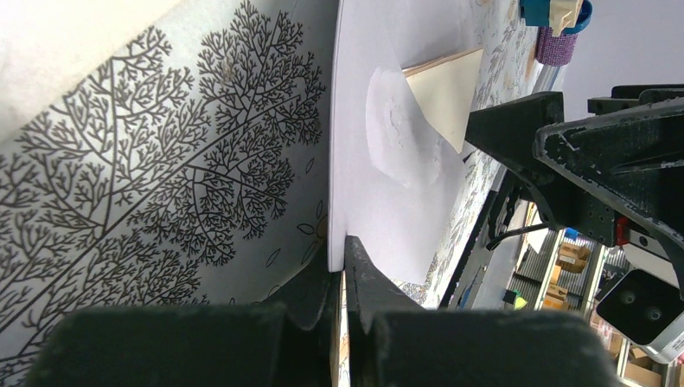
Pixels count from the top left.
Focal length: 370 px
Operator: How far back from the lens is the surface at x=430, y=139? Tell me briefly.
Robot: 206 mm.
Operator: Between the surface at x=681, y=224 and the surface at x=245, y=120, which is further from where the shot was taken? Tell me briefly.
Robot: The farther one is the surface at x=681, y=224.
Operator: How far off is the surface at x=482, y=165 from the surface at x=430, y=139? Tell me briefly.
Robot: Close to 153 mm.
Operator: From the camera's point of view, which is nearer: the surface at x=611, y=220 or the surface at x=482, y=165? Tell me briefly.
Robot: That's the surface at x=611, y=220.
